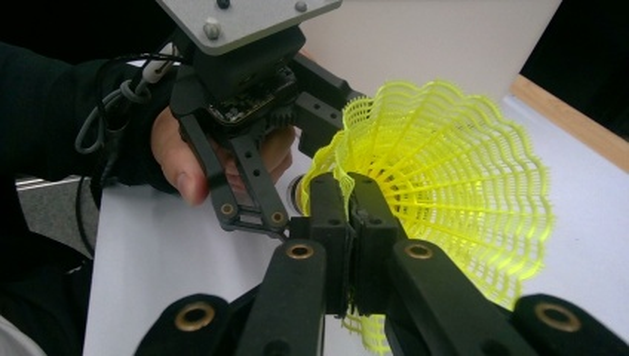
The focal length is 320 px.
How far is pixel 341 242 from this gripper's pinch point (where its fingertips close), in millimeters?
35

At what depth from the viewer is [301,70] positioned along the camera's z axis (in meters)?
0.182

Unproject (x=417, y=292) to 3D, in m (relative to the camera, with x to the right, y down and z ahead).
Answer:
(0.019, 0.021, 0.059)

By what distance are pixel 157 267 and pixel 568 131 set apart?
1.591 feet

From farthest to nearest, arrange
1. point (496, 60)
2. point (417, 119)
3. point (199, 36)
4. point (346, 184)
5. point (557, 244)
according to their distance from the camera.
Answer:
point (496, 60) → point (557, 244) → point (417, 119) → point (199, 36) → point (346, 184)

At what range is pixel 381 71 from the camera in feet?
0.920

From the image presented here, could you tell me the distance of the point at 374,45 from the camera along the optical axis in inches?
10.23

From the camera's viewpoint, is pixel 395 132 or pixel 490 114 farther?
pixel 395 132

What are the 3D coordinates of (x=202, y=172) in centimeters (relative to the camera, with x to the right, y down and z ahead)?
(-5.3, -0.2, 15.4)

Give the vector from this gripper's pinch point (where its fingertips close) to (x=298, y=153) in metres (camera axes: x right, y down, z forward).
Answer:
(-0.024, -0.031, 0.211)

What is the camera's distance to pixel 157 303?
0.211 metres

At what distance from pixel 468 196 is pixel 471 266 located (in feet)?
0.100

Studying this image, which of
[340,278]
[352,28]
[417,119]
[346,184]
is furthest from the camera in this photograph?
[352,28]

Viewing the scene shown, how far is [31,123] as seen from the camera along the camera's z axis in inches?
9.74

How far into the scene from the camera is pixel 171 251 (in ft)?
0.783

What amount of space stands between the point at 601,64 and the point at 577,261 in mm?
1295

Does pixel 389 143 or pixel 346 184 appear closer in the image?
pixel 346 184

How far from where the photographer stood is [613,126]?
3.941 feet

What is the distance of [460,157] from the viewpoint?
0.475ft

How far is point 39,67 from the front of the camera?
0.253 meters

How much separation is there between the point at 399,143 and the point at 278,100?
68 millimetres

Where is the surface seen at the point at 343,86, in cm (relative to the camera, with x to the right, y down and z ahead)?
(1.6, -5.1, 17.9)

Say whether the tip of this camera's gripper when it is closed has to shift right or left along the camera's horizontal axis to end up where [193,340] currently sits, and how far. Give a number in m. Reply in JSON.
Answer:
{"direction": "left", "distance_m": 0.027}

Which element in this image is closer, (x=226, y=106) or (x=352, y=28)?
(x=226, y=106)

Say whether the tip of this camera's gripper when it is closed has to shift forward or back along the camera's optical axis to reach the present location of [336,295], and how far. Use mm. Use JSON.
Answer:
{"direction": "back", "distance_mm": 32}

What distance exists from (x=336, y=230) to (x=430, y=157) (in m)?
0.096

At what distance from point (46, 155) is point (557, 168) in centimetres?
47.8
